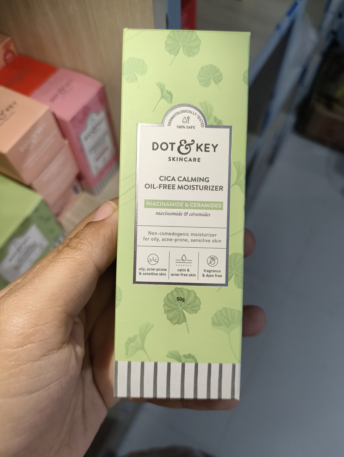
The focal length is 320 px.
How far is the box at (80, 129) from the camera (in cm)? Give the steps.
Opposite edges: (56, 71), (114, 171)
Actual span ≈ 11.2 cm
Apparent span = sqrt((114 - 56)^2 + (171 - 71)^2) = 116 px
Distance from the camera = focal length * actual span / apparent span = 320 * 11.2 / 116 = 30.9 cm
